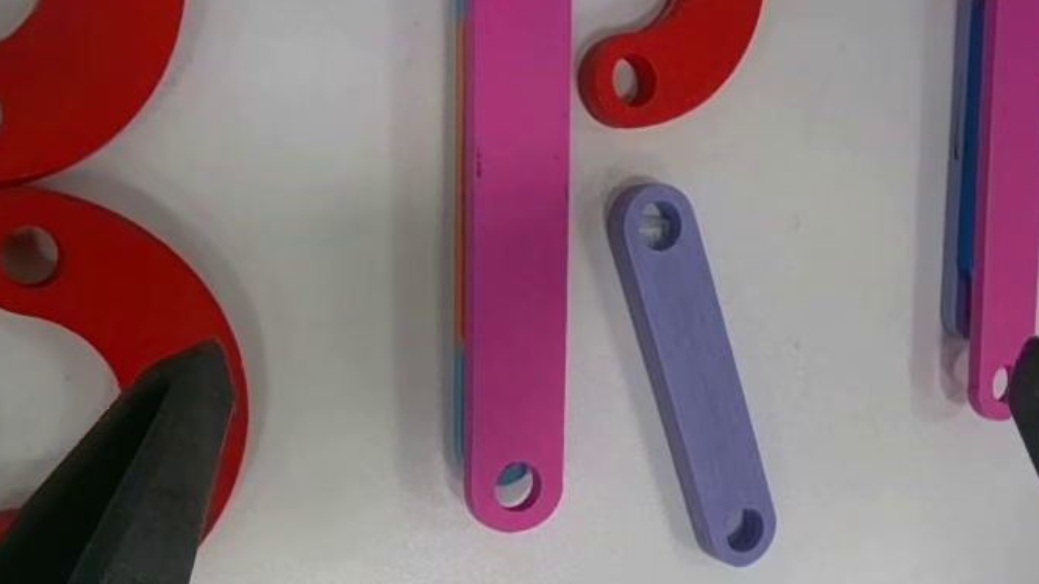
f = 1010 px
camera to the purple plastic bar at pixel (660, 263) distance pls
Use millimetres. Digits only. 206
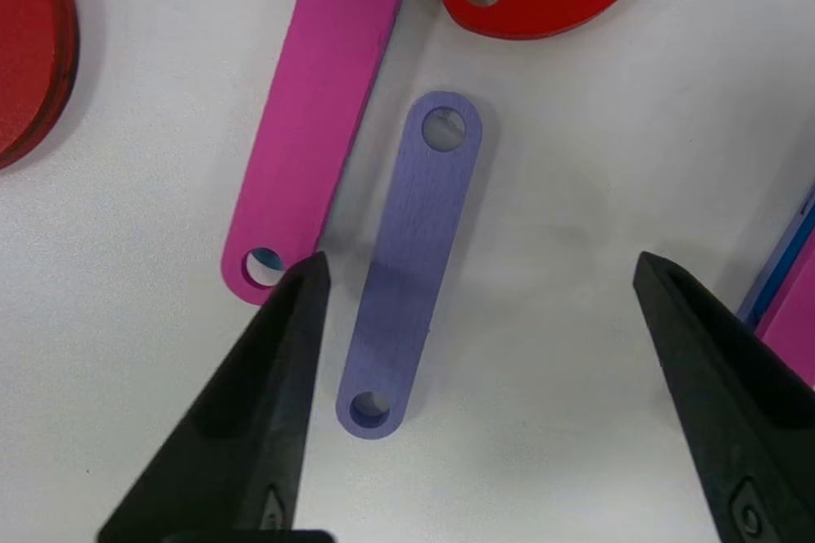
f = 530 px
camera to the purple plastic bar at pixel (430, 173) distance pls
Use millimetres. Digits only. 122
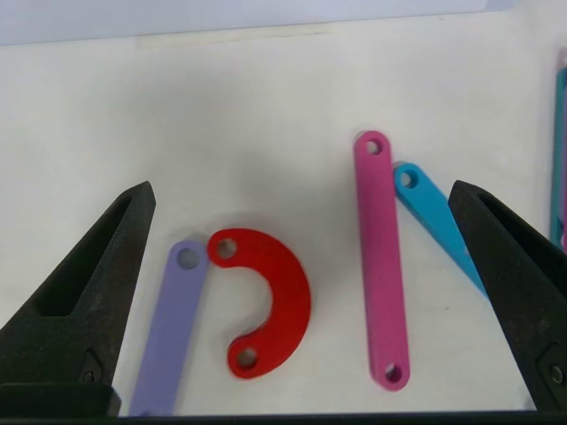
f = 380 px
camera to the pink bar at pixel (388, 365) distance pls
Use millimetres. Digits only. 183
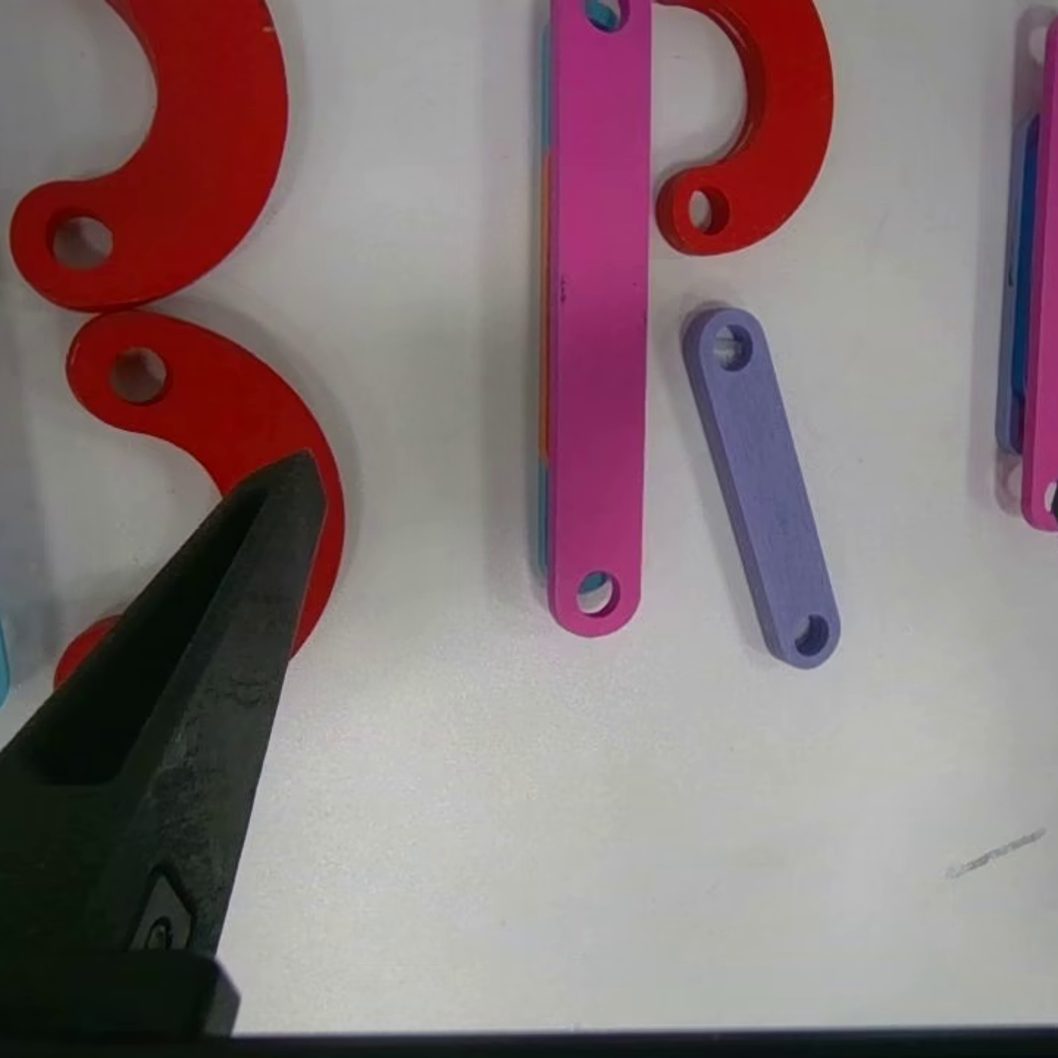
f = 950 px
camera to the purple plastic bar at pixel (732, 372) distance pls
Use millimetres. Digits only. 206
